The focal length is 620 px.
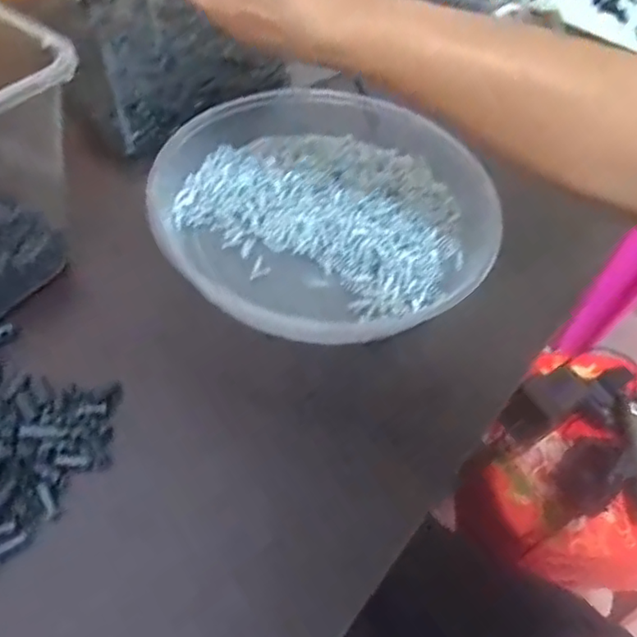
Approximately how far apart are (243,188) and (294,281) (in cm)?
9.6

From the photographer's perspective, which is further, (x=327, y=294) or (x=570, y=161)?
(x=327, y=294)

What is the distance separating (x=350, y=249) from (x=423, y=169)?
0.353ft

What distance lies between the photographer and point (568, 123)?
0.28 m

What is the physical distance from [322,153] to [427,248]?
126 mm

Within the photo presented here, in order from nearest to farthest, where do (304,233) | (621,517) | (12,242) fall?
(12,242) → (304,233) → (621,517)

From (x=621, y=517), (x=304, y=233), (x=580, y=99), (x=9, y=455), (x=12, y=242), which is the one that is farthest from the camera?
(x=621, y=517)

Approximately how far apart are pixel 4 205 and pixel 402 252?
0.859 feet

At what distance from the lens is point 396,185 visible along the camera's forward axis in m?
0.47

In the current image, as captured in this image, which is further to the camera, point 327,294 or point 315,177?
point 315,177

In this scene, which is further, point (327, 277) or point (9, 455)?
point (327, 277)

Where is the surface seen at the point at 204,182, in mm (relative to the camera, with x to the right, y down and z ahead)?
(-84, -100, 459)

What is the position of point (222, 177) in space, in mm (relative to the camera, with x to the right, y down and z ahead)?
(-71, -105, 464)

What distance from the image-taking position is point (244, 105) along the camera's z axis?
462 mm

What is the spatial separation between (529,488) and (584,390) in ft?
0.45

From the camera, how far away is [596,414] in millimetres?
723

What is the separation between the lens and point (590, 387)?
0.73 m

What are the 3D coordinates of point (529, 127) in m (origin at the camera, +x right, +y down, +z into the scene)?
(0.097, -0.088, 0.286)

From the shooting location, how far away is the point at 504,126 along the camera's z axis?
29.3cm

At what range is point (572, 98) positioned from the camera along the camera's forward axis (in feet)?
0.88

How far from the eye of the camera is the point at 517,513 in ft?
2.19

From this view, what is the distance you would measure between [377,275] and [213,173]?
0.491ft

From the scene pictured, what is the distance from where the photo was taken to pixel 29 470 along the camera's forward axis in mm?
307
